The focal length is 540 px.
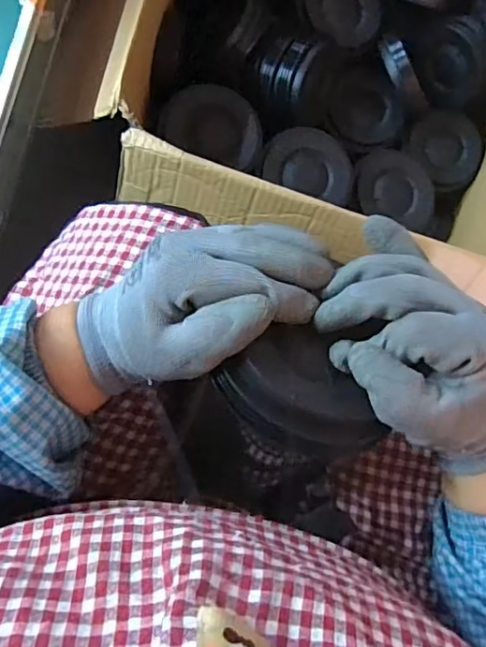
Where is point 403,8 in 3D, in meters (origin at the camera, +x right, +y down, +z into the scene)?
(0.215, -0.423, 0.682)

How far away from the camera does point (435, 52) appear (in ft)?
2.277

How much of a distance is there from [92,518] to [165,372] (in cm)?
8.0

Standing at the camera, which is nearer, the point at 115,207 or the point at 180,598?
the point at 180,598

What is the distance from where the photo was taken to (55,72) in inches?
24.25

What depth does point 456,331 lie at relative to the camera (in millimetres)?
271

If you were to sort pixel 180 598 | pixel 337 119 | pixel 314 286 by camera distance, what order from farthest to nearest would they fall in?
pixel 337 119 > pixel 314 286 > pixel 180 598

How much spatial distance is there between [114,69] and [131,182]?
108mm

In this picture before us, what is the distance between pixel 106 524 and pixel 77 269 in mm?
180

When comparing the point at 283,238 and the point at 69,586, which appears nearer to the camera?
the point at 69,586

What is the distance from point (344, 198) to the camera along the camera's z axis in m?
0.672

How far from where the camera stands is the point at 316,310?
0.968ft

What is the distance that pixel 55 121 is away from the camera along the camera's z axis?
1.909 ft

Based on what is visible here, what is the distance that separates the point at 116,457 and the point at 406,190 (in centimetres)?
53.3

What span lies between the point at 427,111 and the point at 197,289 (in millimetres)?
585

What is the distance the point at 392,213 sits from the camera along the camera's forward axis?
0.698 meters

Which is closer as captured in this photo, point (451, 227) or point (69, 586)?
point (69, 586)

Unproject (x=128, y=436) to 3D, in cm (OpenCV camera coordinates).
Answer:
(-7.5, 7.3, 36.6)

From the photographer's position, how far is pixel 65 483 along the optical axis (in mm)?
309

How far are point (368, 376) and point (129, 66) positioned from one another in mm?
398

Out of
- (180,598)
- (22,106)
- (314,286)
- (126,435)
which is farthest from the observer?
(22,106)

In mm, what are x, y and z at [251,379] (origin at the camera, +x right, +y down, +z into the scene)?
(5, 27, 277)

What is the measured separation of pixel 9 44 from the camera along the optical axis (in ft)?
1.497
